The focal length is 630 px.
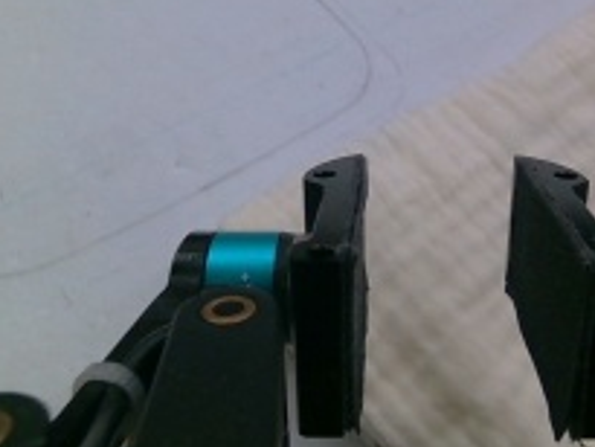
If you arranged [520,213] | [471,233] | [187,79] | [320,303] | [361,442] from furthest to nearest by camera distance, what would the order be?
[187,79] → [471,233] → [361,442] → [520,213] → [320,303]

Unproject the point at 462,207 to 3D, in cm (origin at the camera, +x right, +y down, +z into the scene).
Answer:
(4.7, -0.4, 17.3)

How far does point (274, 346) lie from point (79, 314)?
0.363 ft

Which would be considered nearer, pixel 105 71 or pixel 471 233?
pixel 471 233

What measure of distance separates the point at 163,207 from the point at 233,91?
0.048 meters

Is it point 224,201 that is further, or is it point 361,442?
point 224,201

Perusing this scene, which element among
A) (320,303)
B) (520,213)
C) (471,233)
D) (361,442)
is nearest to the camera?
(320,303)

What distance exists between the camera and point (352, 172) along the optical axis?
0.097 metres

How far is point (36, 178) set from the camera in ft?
0.605

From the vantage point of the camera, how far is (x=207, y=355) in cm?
6.4

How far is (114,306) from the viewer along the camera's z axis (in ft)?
0.537

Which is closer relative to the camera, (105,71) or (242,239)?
(242,239)

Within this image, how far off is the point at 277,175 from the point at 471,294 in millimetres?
65

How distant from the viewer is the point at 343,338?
76 mm

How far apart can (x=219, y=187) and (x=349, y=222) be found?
10.6 centimetres

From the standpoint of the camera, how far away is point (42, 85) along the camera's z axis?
204 mm

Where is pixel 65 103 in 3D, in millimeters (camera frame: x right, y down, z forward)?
(-70, -37, 200)

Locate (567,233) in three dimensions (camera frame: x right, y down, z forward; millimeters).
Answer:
(35, 1, 78)

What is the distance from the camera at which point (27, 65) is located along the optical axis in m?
0.209

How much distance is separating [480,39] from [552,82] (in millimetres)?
37

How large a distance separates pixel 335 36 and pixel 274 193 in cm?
7.1

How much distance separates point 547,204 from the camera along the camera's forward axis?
8.6 cm

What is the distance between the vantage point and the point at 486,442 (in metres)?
0.141
